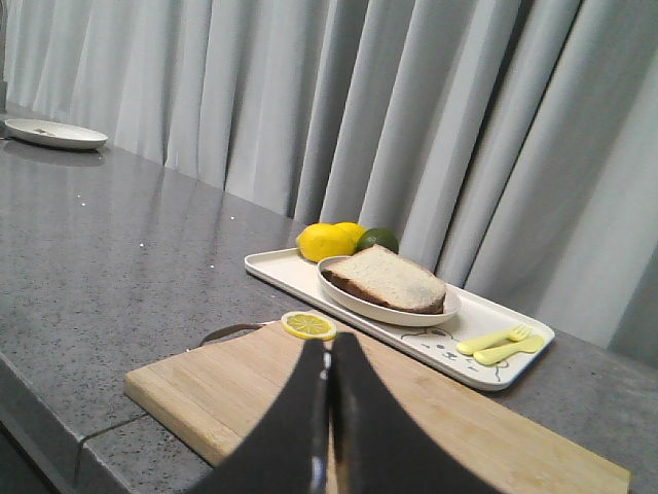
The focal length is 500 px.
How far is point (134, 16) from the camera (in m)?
1.317
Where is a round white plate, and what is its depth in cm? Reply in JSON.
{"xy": [377, 313], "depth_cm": 58.9}
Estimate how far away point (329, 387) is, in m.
0.089
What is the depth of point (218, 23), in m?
1.097
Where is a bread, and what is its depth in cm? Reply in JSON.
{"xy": [382, 278], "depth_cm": 63.8}
